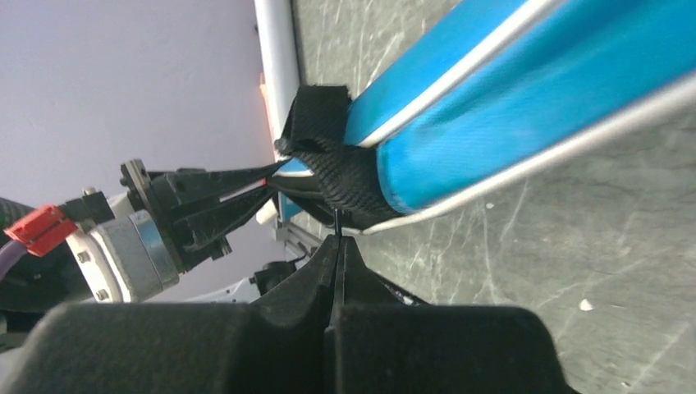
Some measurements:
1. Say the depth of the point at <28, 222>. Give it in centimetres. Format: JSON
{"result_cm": 15.3}
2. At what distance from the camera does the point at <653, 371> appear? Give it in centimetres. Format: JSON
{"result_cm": 22.7}
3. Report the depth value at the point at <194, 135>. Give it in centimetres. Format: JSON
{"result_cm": 77.4}
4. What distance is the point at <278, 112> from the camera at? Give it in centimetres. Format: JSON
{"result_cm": 65.1}
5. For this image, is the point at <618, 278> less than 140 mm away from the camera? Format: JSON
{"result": false}
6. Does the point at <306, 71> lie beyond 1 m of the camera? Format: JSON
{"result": false}
